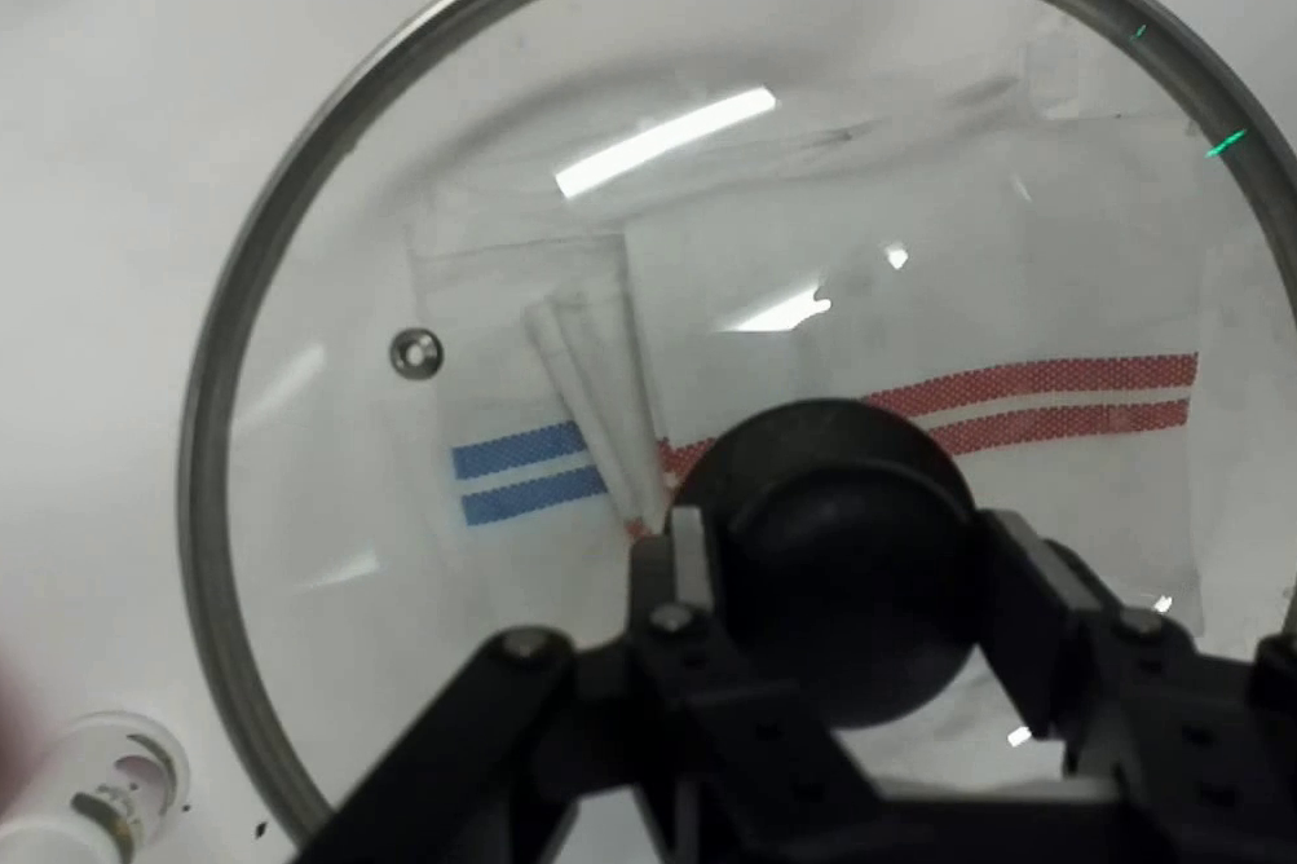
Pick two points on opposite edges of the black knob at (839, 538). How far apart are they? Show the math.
True size: about 6.0 cm
Endpoints: (790, 403), (904, 714)
Size in pixels = sqrt((904 - 790)^2 + (714 - 403)^2) = 331 px
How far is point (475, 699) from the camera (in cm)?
10.8
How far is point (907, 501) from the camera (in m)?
0.159
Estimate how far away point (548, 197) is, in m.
0.287
